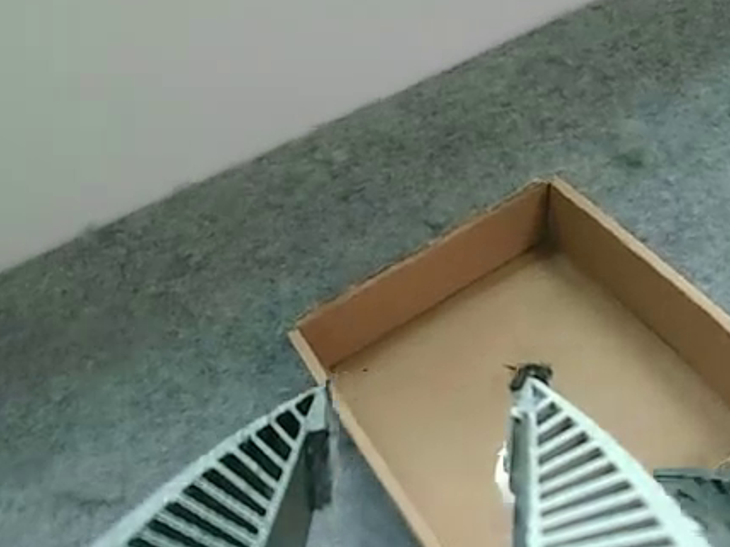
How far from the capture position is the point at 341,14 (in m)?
0.465

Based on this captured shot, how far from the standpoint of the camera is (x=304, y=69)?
479 millimetres

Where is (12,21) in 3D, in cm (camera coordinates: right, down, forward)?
(-17.9, -12.8, 39.3)

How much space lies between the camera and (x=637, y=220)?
0.407 meters

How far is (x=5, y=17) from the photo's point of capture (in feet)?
1.282

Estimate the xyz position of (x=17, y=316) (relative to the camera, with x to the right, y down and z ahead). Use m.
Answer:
(-0.207, 0.025, 0.456)

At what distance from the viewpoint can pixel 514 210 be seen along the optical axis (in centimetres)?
38.4

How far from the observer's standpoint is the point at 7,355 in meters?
0.438

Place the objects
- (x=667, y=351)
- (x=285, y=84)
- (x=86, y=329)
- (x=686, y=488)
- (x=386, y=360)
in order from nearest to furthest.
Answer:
(x=686, y=488) → (x=667, y=351) → (x=386, y=360) → (x=86, y=329) → (x=285, y=84)

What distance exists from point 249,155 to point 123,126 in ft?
0.273

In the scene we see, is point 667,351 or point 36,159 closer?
point 667,351

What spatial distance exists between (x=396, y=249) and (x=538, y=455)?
1.059 ft

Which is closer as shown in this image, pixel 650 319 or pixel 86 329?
pixel 650 319

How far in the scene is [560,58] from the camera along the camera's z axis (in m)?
0.502

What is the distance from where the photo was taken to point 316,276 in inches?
16.85

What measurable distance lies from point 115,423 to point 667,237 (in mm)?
298

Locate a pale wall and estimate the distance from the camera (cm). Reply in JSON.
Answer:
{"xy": [150, 36], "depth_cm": 42.8}

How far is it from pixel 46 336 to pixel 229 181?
0.478ft
